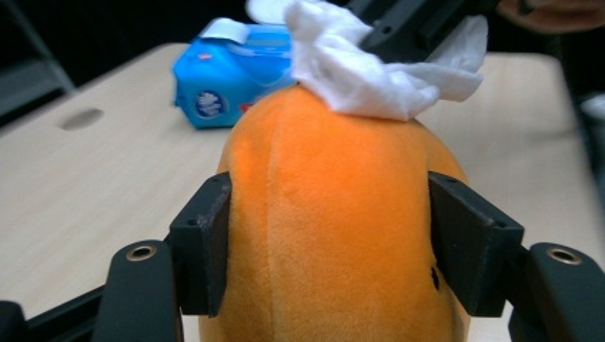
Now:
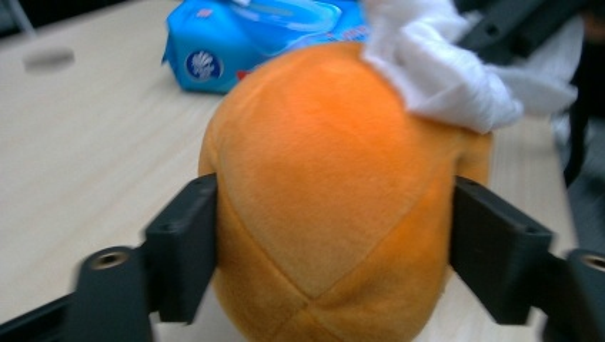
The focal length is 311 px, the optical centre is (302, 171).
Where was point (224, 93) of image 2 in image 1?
[232, 126]
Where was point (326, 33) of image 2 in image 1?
hidden
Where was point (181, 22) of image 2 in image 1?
[186, 67]
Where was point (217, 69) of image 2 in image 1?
[223, 105]
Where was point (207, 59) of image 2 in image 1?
[213, 98]
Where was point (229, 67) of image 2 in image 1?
[232, 103]
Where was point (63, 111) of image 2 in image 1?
[94, 162]
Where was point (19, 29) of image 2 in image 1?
[61, 92]
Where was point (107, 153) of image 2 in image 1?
[132, 195]
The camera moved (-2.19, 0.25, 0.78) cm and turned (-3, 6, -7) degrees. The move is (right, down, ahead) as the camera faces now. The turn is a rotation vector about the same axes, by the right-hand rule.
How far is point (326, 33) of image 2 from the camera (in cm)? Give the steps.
Match in image 1: hidden, so can't triangulate
Depth by eye ≈ 27.8 cm
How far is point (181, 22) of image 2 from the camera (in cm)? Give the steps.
Match in image 1: (186, 67)
Lens distortion: small
Corrected for the turn = (186, 67) rotated by (3, -6, 7) degrees = (160, 27)
Parallax in x = 160 - 181 = -21 px
Pixels from centre = 160 - 302 = -142 px
Depth = (focal length · move right - pixels from centre · move ahead) / parallax = (311 · (-2.19) - (-142) · 0.78) / (-21) = (-681.09 - (-110.76)) / (-21) = -570.33 / (-21) = 27.2 cm
